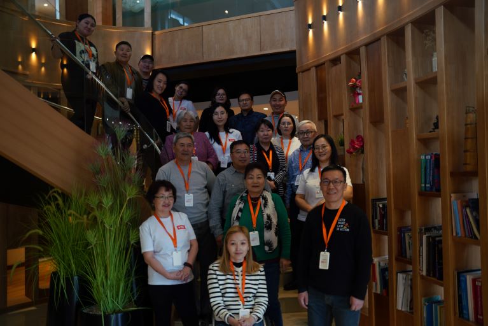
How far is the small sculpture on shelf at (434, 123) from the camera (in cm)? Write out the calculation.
Endpoints: (437, 115), (431, 132)
Real size ≈ 15.4 cm
Size in pixels = √((437 − 431)² + (132 − 115)²) = 18 px
Focal length ≈ 490 px
Distance = focal length × real size ÷ size in pixels = 490 × 15.4 ÷ 18 = 419.2 cm
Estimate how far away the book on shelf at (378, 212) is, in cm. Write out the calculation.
Endpoints: (379, 197), (379, 230)
Real size ≈ 31.9 cm
Size in pixels = 230 − 197 = 33 px
Distance = focal length × real size ÷ size in pixels = 490 × 31.9 ÷ 33 = 473.7 cm
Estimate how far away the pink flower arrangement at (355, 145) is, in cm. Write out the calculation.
Endpoints: (358, 134), (358, 153)
Real size ≈ 19.8 cm
Size in pixels = 153 − 134 = 19 px
Distance = focal length × real size ÷ size in pixels = 490 × 19.8 ÷ 19 = 510.6 cm
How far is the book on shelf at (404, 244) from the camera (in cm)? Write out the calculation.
Endpoints: (404, 225), (405, 258)
Real size ≈ 29.2 cm
Size in pixels = √((405 − 404)² + (258 − 225)²) = 33 px
Distance = focal length × real size ÷ size in pixels = 490 × 29.2 ÷ 33 = 433.6 cm
